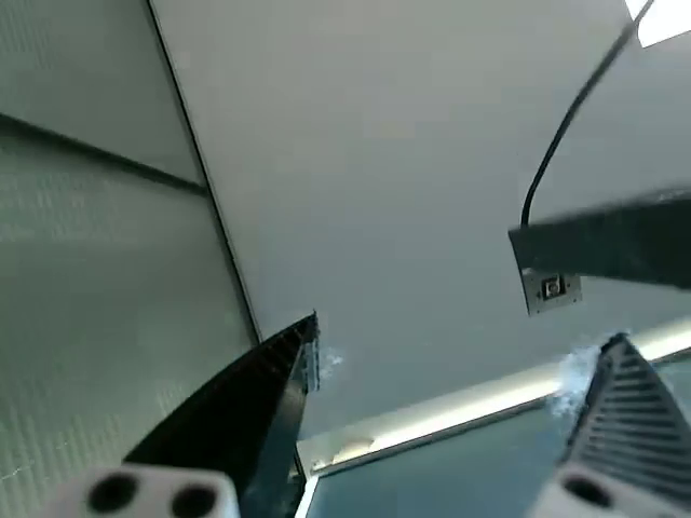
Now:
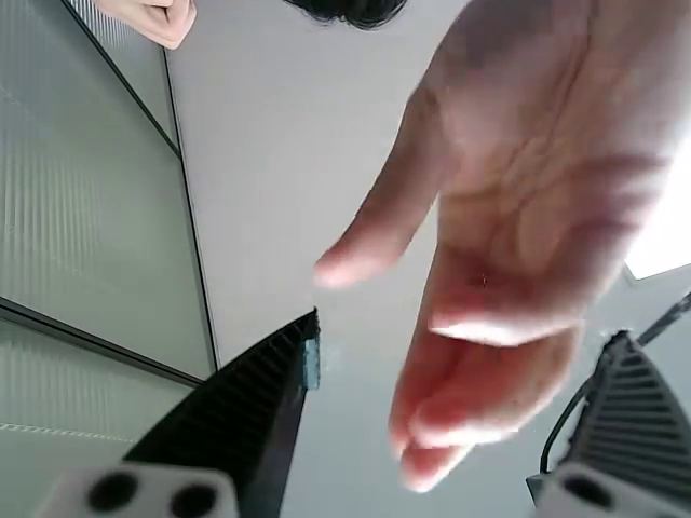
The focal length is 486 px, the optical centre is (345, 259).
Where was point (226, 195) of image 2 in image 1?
out of view
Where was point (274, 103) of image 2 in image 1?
out of view
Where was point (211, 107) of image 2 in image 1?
out of view
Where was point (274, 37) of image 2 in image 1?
out of view
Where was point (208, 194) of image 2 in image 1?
out of view
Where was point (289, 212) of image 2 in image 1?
out of view
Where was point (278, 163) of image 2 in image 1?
out of view
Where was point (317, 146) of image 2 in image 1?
out of view
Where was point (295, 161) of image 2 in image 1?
out of view
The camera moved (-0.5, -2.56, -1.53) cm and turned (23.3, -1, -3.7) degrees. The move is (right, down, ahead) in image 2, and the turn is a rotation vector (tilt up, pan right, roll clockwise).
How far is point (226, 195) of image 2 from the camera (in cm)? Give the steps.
Same point in image 1: out of view, so can't triangulate
Depth by eye ~ 250.0 cm
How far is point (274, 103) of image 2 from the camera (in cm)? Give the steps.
Same point in image 1: out of view, so can't triangulate
Depth by eye ~ 247.3 cm
